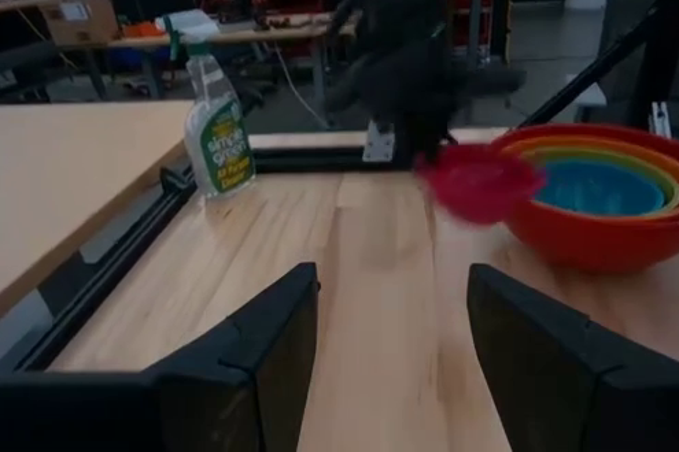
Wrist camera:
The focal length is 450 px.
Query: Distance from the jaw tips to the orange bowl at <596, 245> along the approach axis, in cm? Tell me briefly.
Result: 29.6 cm.
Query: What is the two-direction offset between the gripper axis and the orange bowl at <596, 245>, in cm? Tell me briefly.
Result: It's 21.5 cm to the right and 12.5 cm down.
